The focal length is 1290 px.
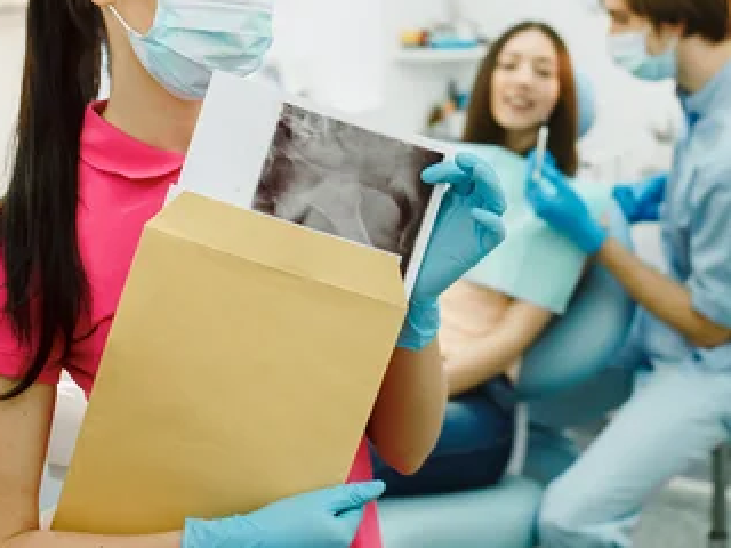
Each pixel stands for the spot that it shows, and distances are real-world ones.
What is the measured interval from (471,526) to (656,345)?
23.5 inches

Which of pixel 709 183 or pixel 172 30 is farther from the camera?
pixel 709 183

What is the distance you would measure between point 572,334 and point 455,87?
5.57ft

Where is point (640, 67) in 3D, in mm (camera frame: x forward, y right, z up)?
(2266, 483, 363)

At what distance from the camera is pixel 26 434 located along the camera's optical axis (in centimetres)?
96

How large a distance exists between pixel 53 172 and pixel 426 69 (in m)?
2.69

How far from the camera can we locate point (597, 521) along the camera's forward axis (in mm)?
2010

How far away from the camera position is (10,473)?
37.8 inches

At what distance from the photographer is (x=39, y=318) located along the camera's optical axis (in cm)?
96

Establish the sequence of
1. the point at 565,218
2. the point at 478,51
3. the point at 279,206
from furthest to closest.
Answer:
the point at 478,51
the point at 565,218
the point at 279,206

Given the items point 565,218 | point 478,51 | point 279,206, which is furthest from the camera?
point 478,51

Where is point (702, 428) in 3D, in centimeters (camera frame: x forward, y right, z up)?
(216, 55, -25)

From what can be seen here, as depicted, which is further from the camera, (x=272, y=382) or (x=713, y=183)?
(x=713, y=183)

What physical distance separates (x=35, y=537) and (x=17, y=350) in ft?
0.47

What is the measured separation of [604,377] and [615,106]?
50.9 inches

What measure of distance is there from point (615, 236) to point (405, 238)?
1.31 metres

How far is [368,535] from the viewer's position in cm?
115

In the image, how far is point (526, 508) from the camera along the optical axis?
200 centimetres

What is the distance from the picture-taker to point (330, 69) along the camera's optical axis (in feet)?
11.8

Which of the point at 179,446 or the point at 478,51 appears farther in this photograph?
the point at 478,51

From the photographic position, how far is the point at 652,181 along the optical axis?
8.32 ft

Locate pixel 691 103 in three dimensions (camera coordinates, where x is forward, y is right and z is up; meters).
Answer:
(2.27, 0.57, 0.30)

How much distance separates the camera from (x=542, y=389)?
2.09 meters
